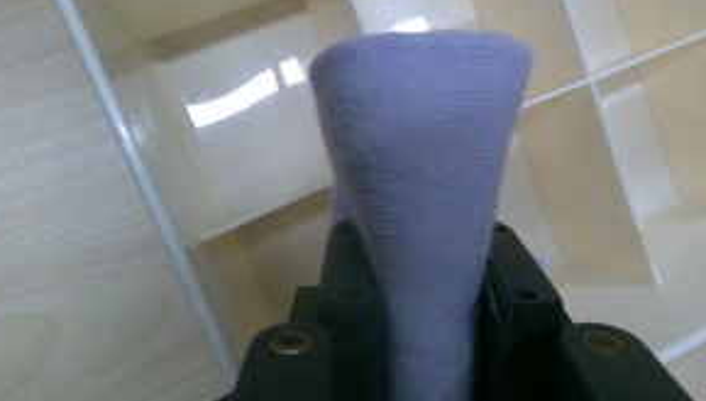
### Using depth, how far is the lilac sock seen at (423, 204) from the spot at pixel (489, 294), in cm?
1.9 cm.

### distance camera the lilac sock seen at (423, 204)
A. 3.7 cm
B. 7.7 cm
B

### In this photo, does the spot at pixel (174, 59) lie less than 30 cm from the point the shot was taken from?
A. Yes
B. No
A

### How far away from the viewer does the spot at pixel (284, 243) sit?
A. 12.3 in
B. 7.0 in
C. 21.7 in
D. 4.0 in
B

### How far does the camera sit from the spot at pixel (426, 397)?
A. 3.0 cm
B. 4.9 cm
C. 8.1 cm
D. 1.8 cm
C

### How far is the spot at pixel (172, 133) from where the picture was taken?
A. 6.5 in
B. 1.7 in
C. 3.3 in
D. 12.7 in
A

